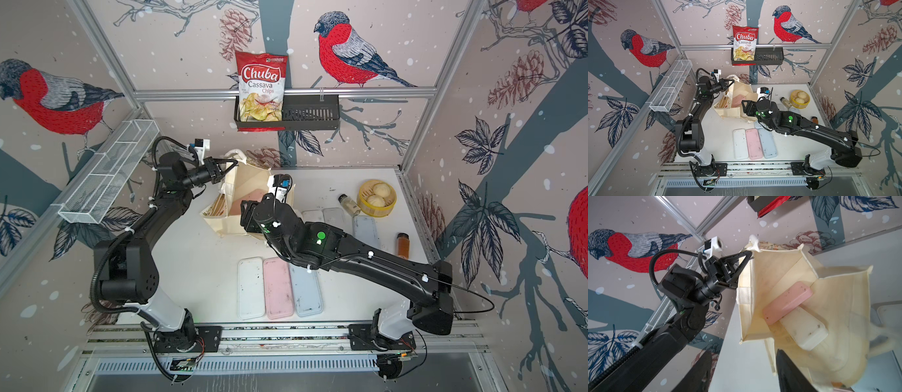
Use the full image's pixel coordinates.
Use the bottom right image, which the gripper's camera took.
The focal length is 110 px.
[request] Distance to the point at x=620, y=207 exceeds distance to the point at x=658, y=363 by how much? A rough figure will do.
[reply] Something like 23 cm.
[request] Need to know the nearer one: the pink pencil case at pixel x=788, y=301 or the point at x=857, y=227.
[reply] Going with the pink pencil case at pixel x=788, y=301.
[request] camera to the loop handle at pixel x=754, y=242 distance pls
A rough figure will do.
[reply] Looks like 24 cm.
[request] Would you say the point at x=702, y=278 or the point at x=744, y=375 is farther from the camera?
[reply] The point at x=744, y=375.
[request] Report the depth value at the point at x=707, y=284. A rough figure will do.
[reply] 27 cm, roughly.
